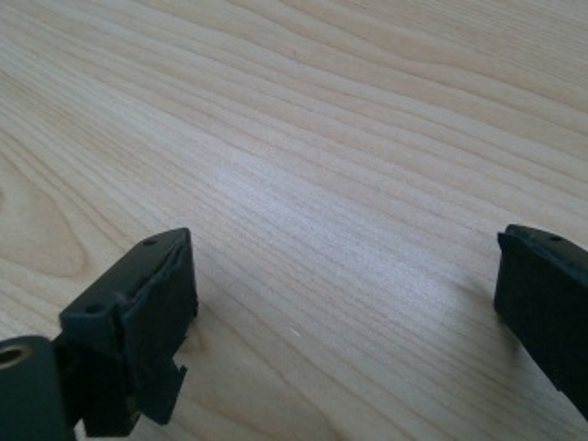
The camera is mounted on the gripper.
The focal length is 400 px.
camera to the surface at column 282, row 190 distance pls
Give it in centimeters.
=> Approximately 12 centimeters.
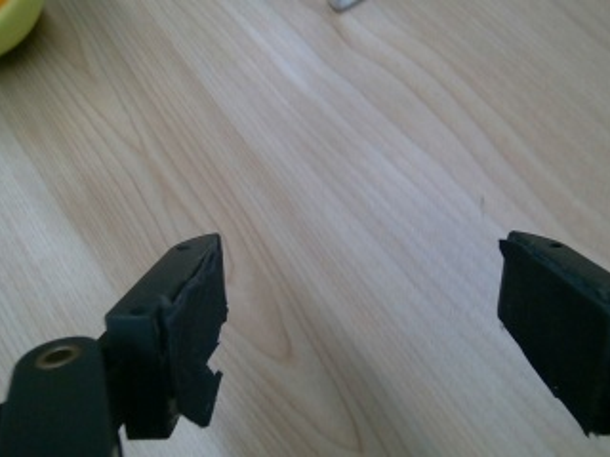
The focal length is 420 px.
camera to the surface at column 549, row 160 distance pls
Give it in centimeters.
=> Approximately 18 centimeters.
